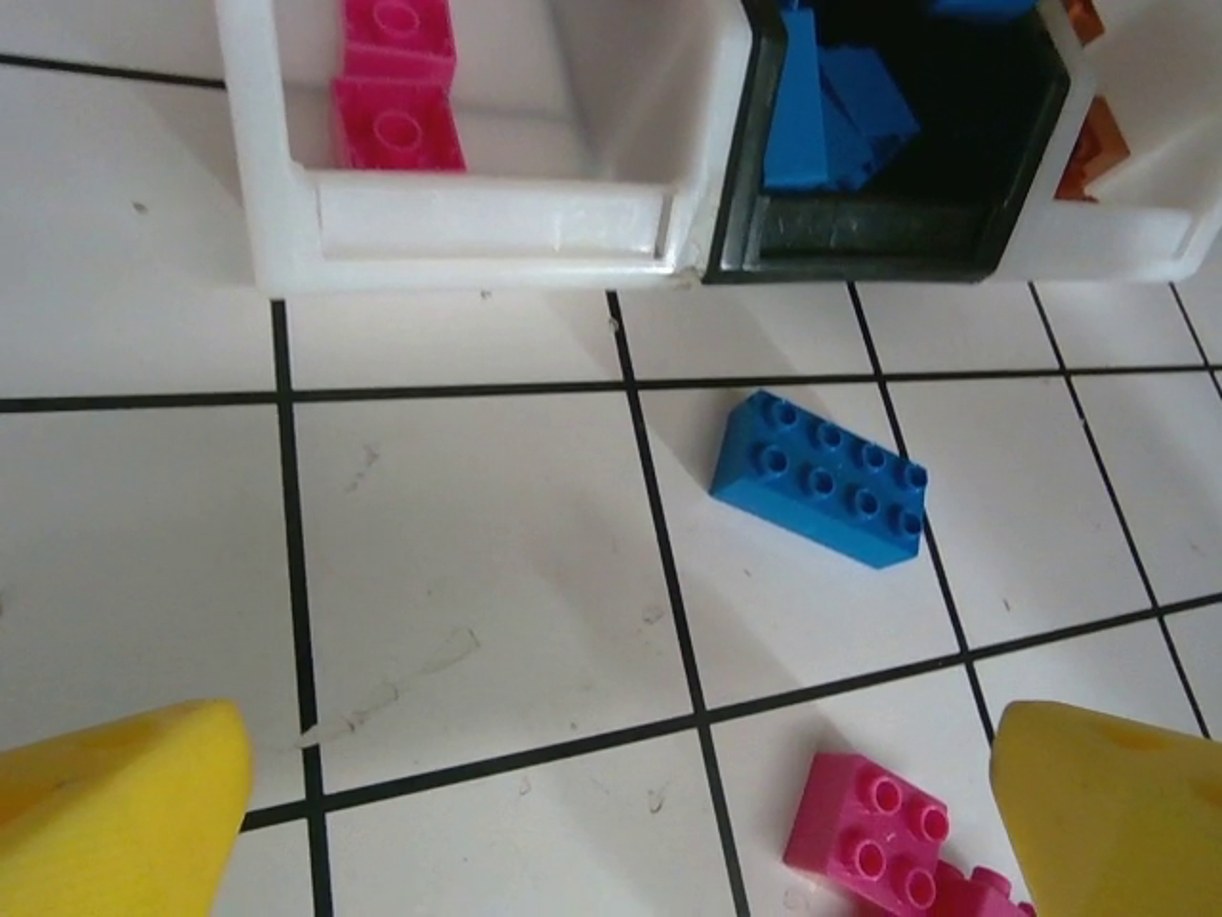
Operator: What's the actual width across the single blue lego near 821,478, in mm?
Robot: 34 mm
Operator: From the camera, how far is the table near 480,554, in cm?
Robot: 20.1 cm
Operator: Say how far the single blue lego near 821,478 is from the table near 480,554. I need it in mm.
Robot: 102 mm
